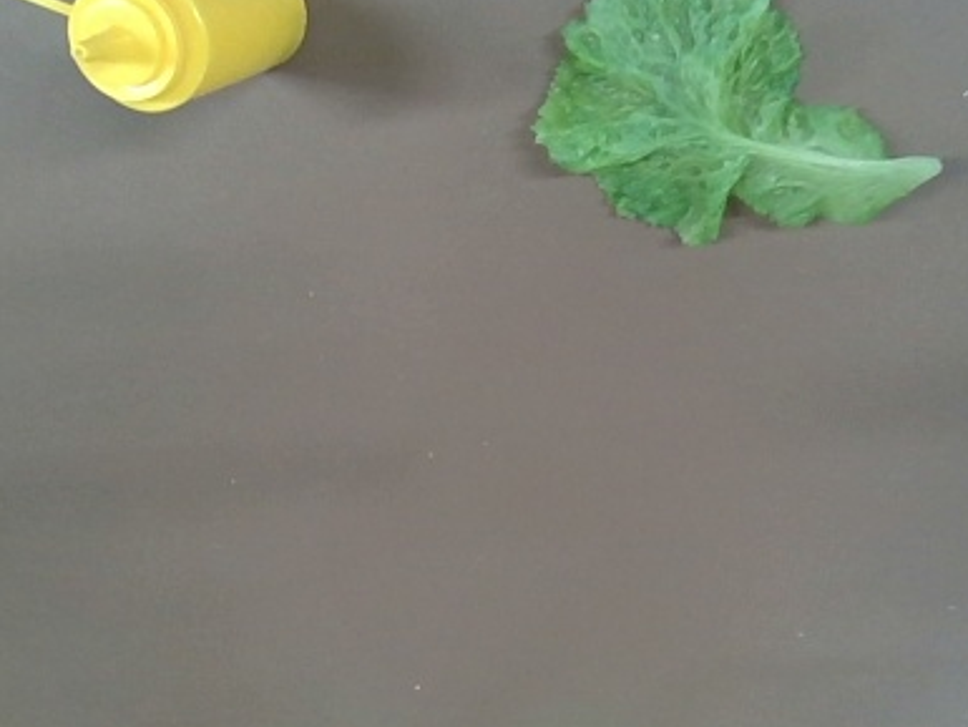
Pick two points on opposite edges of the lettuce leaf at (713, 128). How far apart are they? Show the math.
Actual span ≈ 13.9 cm
Edges: (589, 2), (806, 223)
Span in the image = √((806 − 589)² + (223 − 2)²) = 310 px
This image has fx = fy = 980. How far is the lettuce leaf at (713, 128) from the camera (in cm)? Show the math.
Distance = focal length × actual span ÷ span in the image = 980 × 13.9 ÷ 310 = 43.9 cm
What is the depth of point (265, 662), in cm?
64.0
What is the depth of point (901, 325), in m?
0.485
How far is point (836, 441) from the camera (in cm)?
51.9
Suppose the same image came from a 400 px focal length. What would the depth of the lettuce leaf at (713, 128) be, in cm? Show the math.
Distance = focal length × actual span ÷ span in the image = 400 × 13.9 ÷ 310 = 17.9 cm
